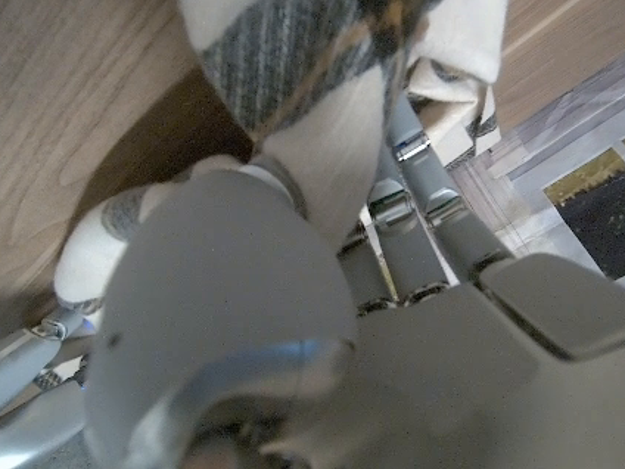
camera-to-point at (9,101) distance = 15.6 centimetres.
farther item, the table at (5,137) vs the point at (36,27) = The table at (5,137).
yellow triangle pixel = Not in view.
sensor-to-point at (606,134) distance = 35.9 centimetres.
